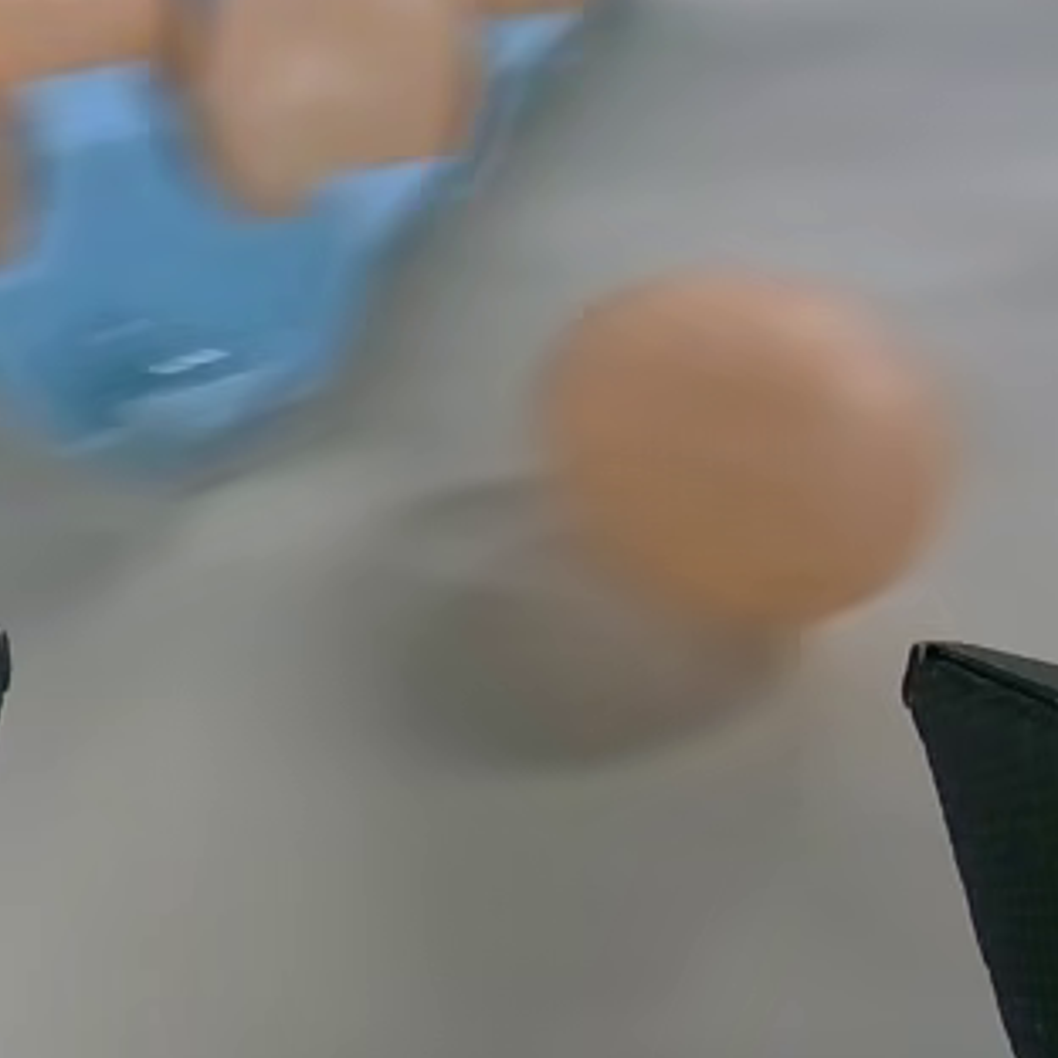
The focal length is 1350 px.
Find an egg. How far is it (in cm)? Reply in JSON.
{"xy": [747, 439], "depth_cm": 14.2}
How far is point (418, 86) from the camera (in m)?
0.19
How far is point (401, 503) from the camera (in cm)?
18.0
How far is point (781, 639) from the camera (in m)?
0.16
